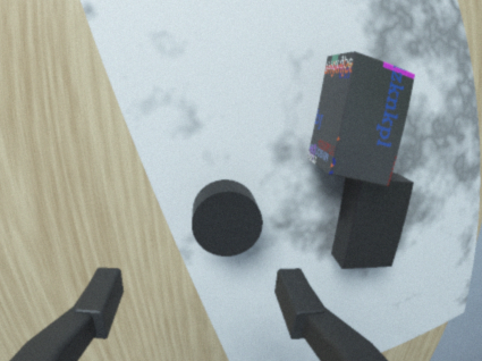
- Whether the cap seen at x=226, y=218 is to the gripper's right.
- Yep
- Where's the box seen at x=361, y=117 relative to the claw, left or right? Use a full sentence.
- With respect to the fingers, the box seen at x=361, y=117 is located on the right.
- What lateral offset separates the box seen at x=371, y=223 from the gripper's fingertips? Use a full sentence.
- The horizontal offset in the image from the tool tip to the box seen at x=371, y=223 is 10.8 cm to the right.
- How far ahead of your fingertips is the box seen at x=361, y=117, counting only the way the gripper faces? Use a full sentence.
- For the fingertips to be even with the box seen at x=361, y=117, the arm must advance 4.2 cm.
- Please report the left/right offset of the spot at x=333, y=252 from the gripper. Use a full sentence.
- Relative to the jaws, the side-to-side position of the spot at x=333, y=252 is 9.4 cm to the right.
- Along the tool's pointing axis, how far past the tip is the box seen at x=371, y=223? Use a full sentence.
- Along the gripper's pointing direction, the box seen at x=371, y=223 lies ahead of the fingertips by 6.0 cm.
